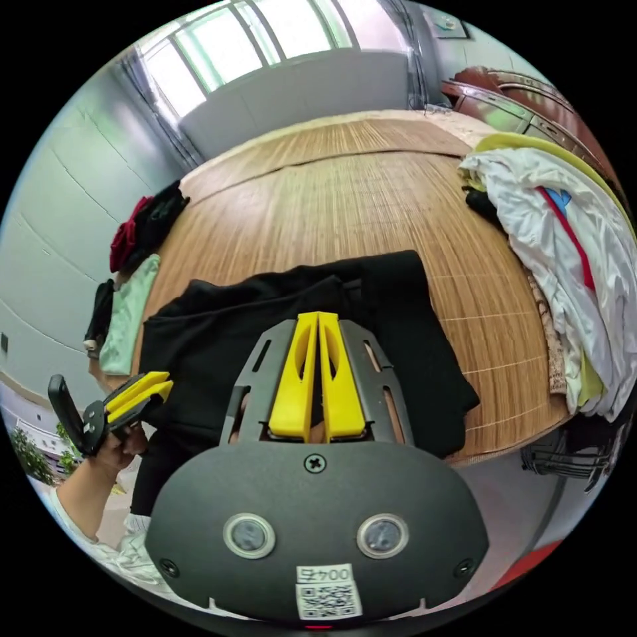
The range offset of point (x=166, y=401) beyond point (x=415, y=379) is 0.061m.
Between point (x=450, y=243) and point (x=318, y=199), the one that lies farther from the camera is point (x=318, y=199).
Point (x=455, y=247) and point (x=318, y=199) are 0.322m apart.
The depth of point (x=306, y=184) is 0.435m.
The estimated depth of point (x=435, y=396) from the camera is 0.164m.
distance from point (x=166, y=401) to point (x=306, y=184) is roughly 0.608m
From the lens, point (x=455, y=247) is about 0.257m away.
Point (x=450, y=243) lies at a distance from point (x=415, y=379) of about 0.255m.
